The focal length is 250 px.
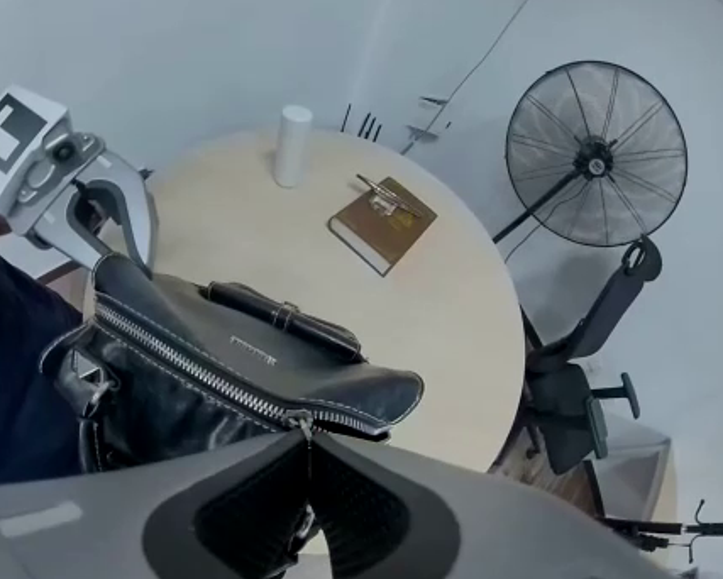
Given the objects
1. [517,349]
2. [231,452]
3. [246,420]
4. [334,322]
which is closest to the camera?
[231,452]

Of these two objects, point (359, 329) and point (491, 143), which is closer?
point (359, 329)

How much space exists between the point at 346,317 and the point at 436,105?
1.502 m

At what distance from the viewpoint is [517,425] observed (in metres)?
1.368

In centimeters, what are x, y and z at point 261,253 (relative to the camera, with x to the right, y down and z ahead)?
(-18.9, -7.3, 46.3)

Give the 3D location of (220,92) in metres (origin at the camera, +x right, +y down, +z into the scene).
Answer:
(-0.500, -0.780, 0.763)

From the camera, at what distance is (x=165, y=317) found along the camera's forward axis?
11.2cm

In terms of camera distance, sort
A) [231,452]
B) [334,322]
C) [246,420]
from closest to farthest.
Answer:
[231,452], [246,420], [334,322]

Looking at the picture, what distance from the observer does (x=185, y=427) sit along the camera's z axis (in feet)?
0.329

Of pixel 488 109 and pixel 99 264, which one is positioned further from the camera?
pixel 488 109

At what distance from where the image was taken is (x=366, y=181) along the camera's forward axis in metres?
0.576

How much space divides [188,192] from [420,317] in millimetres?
565

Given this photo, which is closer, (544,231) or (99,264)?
(99,264)

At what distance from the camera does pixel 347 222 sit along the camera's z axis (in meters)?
0.514

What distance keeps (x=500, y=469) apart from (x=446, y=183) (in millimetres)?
1825

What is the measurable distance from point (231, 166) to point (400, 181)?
0.447 meters

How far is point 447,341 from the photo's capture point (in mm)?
532

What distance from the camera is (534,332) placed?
1703 millimetres

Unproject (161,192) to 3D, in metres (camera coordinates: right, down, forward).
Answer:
(-0.422, -0.224, 0.436)

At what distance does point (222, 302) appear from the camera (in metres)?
0.255

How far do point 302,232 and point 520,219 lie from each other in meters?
1.240

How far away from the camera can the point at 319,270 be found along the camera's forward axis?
49.3cm

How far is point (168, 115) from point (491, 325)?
1.261 meters
